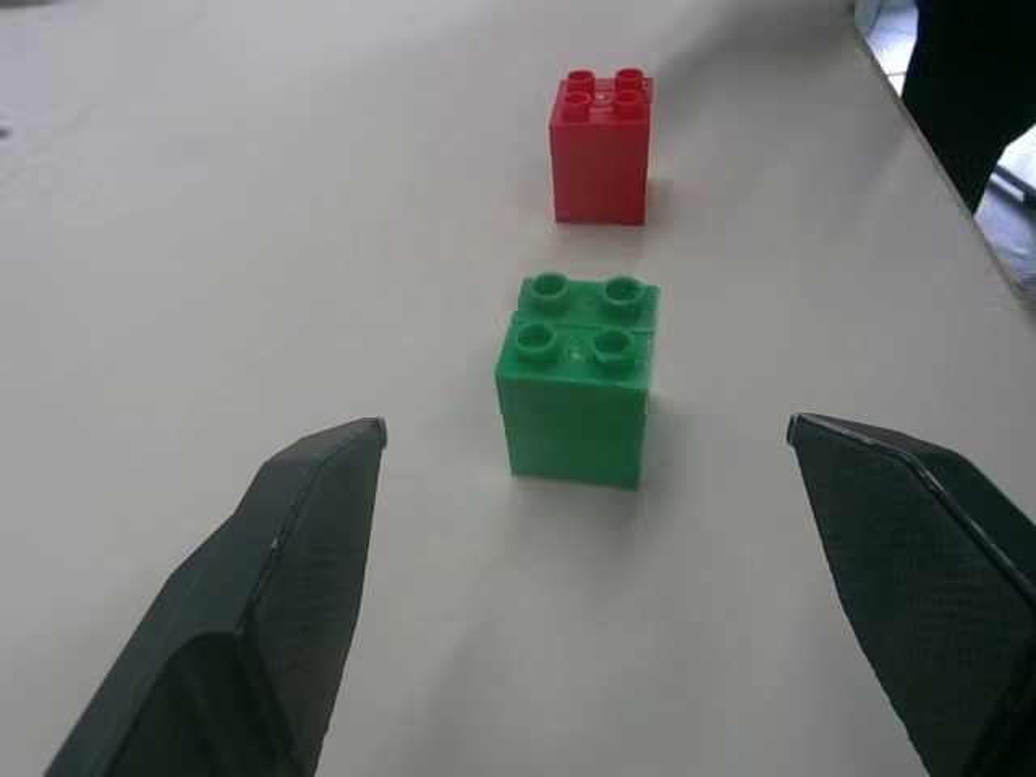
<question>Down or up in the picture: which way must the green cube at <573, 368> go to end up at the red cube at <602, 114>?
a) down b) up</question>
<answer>b</answer>
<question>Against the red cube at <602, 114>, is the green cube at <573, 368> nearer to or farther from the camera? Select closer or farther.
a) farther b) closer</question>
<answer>b</answer>
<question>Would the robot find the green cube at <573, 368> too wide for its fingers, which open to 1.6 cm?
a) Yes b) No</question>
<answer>a</answer>
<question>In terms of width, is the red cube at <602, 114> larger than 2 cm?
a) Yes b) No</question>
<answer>a</answer>
